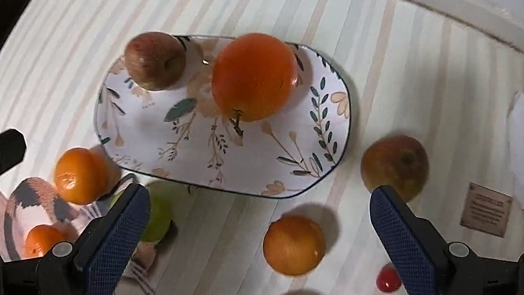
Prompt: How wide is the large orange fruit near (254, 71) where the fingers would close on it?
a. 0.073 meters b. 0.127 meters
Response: a

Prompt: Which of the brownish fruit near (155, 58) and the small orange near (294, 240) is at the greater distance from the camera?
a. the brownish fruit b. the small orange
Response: a

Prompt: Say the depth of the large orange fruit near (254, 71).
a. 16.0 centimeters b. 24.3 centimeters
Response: b

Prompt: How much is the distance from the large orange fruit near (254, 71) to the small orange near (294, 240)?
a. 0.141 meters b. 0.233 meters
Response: a

